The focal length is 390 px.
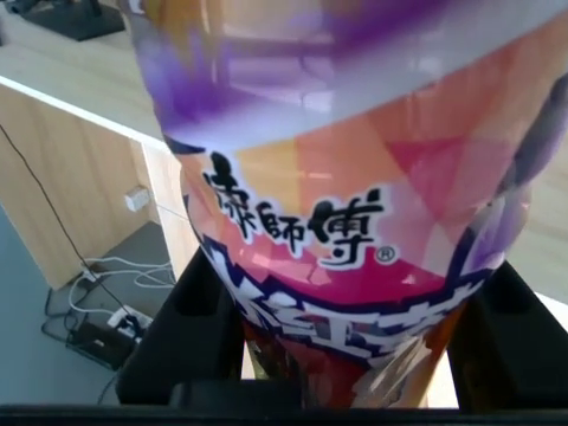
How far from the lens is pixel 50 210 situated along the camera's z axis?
1.310 metres

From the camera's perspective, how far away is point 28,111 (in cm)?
113.3

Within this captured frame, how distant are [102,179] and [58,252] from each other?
11.61 inches

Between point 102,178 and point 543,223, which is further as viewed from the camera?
point 102,178

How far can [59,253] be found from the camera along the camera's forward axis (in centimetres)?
140.3

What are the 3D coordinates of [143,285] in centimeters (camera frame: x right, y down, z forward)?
(-51.2, 26.9, 146.2)

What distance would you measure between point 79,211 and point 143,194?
0.778 ft

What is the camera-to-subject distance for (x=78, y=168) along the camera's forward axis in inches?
51.95

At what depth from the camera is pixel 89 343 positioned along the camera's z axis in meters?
1.274

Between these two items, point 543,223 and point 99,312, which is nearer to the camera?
point 543,223

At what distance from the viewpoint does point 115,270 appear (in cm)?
151.0

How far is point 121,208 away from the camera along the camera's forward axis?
1525 mm

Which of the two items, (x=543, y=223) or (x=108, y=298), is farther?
(x=108, y=298)

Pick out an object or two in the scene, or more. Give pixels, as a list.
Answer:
- bottle (361,178)

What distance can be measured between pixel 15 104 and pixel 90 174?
0.318m

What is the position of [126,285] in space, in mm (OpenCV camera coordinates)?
(-577, 269, 1464)

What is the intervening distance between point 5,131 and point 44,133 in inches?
3.83

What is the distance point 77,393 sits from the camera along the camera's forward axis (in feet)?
3.909
